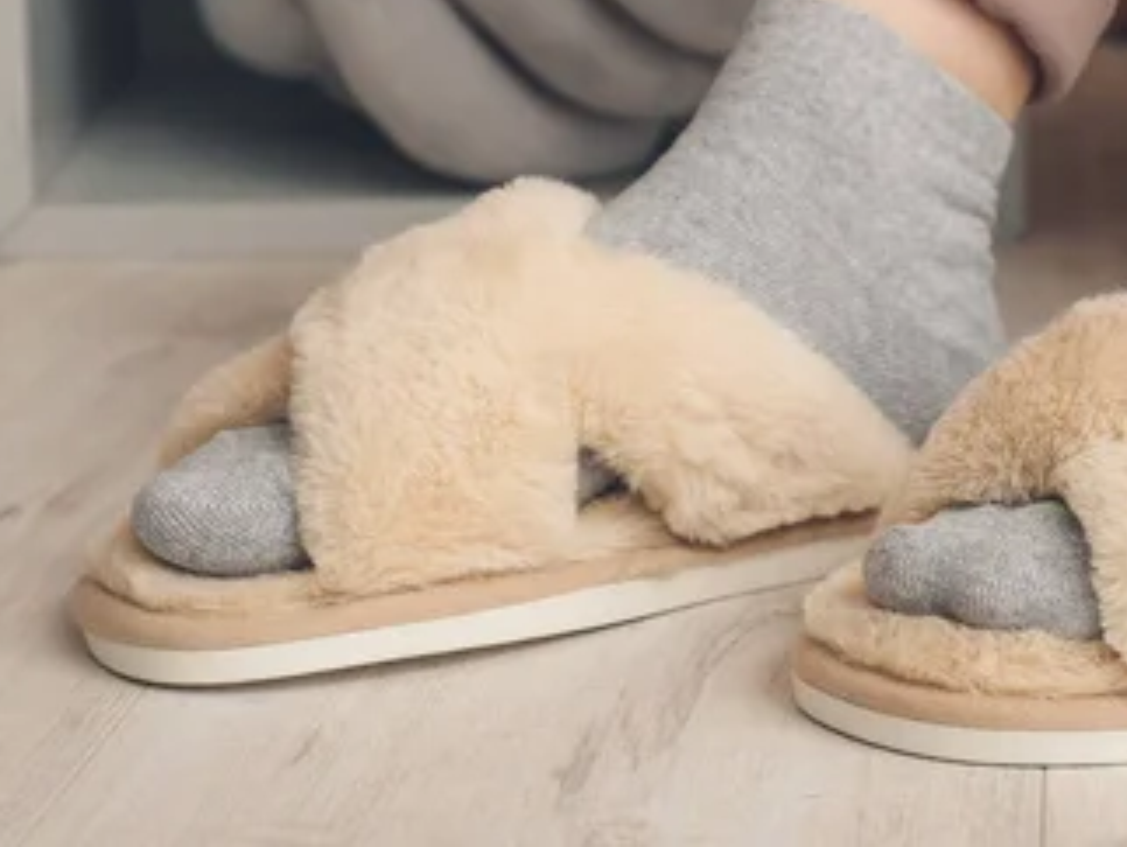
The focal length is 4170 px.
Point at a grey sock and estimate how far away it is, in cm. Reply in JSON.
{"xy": [764, 222], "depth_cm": 107.8}
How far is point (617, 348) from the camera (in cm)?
103.4
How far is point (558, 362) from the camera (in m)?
1.027
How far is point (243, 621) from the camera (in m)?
1.005
